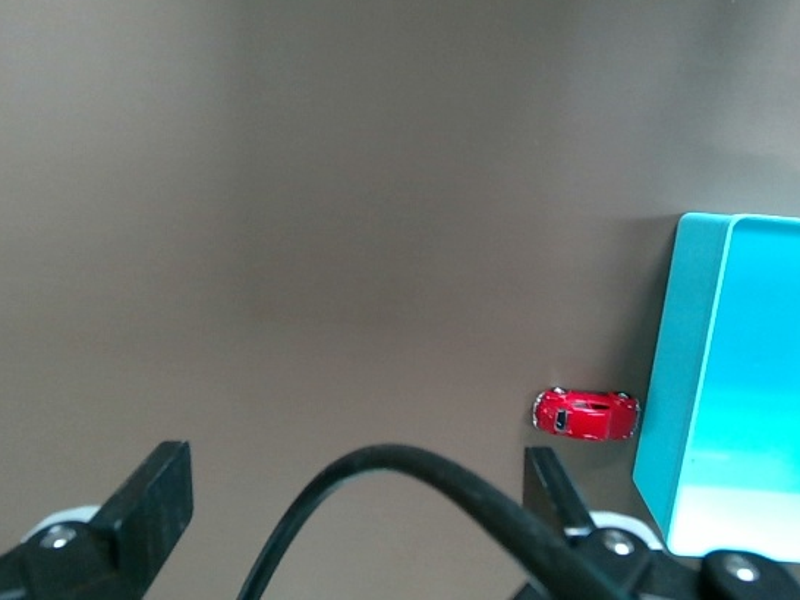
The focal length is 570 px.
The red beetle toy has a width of 4.1 centimeters.
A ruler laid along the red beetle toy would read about 9.6 centimeters.
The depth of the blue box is 55.1 centimeters.
